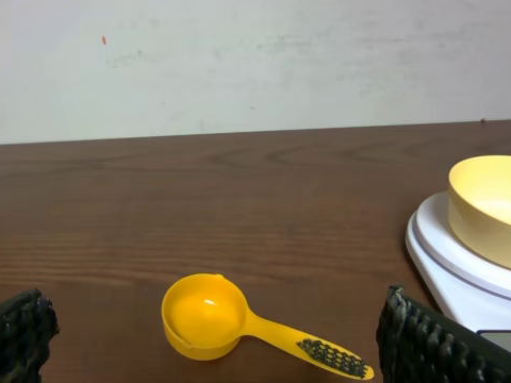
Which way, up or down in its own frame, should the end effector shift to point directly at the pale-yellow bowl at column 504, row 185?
down
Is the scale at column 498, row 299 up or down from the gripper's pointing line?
down
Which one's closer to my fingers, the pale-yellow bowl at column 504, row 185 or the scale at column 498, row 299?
the scale
